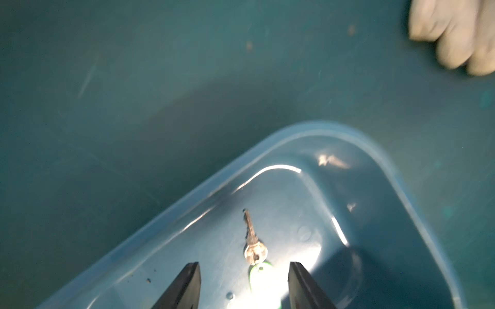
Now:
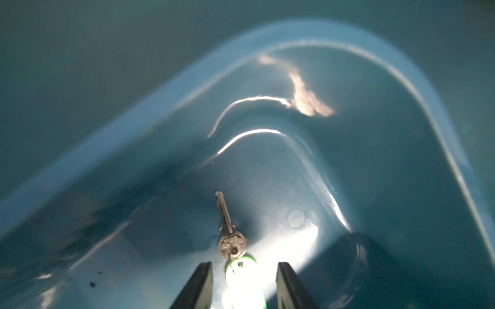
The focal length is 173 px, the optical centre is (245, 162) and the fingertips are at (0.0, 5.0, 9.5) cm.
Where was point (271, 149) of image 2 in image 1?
[286, 180]
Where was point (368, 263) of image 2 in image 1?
[363, 272]
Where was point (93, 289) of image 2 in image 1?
[149, 284]
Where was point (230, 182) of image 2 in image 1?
[254, 203]
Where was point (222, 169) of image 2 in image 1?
[249, 193]
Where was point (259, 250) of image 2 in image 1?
[275, 257]
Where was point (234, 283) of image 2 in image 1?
[256, 284]
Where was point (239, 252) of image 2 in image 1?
[260, 258]
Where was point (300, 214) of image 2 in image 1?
[307, 230]
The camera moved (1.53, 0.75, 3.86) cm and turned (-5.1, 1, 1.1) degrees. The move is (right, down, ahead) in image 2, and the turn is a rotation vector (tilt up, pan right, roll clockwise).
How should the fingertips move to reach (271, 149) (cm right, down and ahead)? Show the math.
Match in image 1: (286, 180)
Lens distortion: small, but non-square pixels can throw off triangulation
Depth ≈ 10.7 cm
Right of the camera = (x - centre x) · depth / focal length = (271 - 245) · 10.7 / 173 = 1.6 cm
Down from the camera = (y - centre y) · depth / focal length = (149 - 162) · 10.7 / 173 = -0.8 cm
Offset = (right, down, depth) - fingertips = (1.6, -0.8, 10.7) - (0.0, 5.0, 9.5) = (1.6, -5.8, 1.2) cm
Between the fingers? no
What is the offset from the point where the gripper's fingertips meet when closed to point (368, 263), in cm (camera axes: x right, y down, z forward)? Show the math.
Match in image 1: (363, 272)
Lens distortion: small, but non-square pixels can throw off triangulation
Depth ≈ 11.4 cm
Right of the camera ≈ 8.2 cm
Down from the camera ≈ 6.2 cm
Offset = (right, down, depth) - fingertips = (8.2, 6.2, 11.4) - (0.0, 5.0, 9.5) = (8.2, 1.2, 1.9) cm
Between the fingers? no
